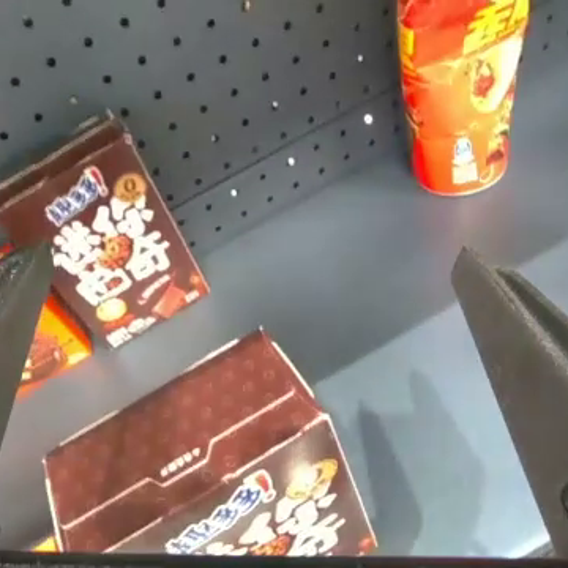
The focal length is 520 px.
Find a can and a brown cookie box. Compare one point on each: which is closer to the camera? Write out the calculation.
Can: pixel (458, 37), depth ≈ 30.9 cm
Brown cookie box: pixel (168, 450), depth ≈ 15.7 cm
Compare the depths: 15.7 < 30.9
Closer to the camera: brown cookie box
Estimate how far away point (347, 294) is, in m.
0.371
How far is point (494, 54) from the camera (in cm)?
31.7
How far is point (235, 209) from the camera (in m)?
0.425
